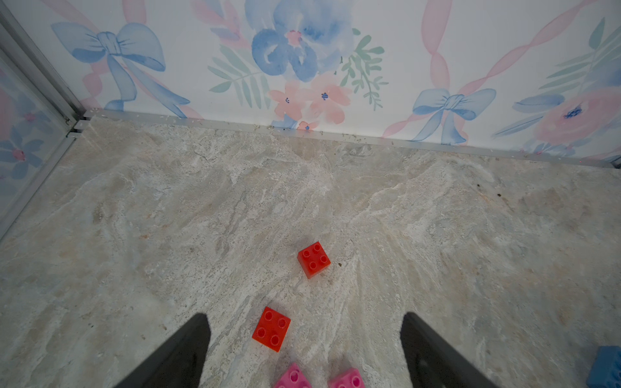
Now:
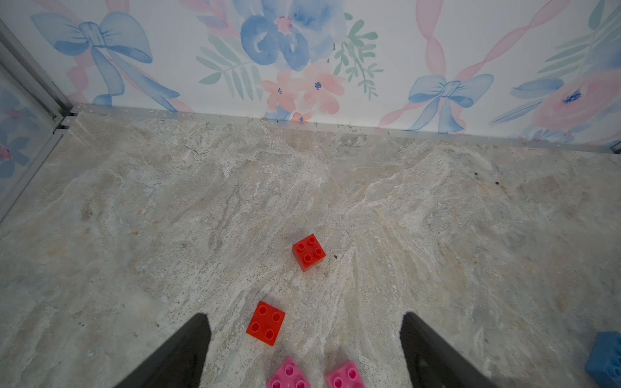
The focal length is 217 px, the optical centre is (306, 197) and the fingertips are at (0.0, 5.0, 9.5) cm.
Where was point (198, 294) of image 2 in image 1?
[205, 298]
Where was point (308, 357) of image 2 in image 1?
[312, 364]
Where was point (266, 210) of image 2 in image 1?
[272, 216]
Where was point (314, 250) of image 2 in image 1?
[319, 258]
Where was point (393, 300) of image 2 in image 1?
[396, 309]
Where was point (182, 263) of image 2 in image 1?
[189, 267]
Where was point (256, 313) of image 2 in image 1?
[261, 318]
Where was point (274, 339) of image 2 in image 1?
[280, 344]
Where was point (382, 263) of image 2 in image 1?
[386, 272]
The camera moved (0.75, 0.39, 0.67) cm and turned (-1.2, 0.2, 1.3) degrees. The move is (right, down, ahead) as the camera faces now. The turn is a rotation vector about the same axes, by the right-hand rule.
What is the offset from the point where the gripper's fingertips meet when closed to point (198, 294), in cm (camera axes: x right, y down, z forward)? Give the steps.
Same point in image 1: (205, 298)
Lens distortion: small
Corrected for the turn = (205, 298) rotated by (1.2, -0.2, -1.3) degrees = (207, 295)
Disparity in x = 207 - 198 = 9 px, too small to triangulate
Estimated depth ≈ 25.1 cm
Right of the camera ≈ -12.4 cm
Down from the camera ≈ 10.4 cm
Offset = (right, down, depth) - fingertips = (-12.4, 10.4, 25.1) - (0.0, 5.0, 9.5) = (-12.4, 5.4, 15.6) cm
Between the fingers? no
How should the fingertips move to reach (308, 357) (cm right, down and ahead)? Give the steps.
Same point in image 1: (312, 364)
Lens distortion: small
Corrected for the turn = (312, 364) rotated by (1.2, -0.2, -1.3) degrees = (315, 357)
Disparity in x = 315 - 308 = 7 px, too small to triangulate
Estimated depth ≈ 23.3 cm
Right of the camera ≈ 0.3 cm
Down from the camera ≈ 16.1 cm
Offset = (right, down, depth) - fingertips = (0.3, 16.1, 23.3) - (0.0, 5.0, 9.5) = (0.3, 11.1, 13.8) cm
Between the fingers? no
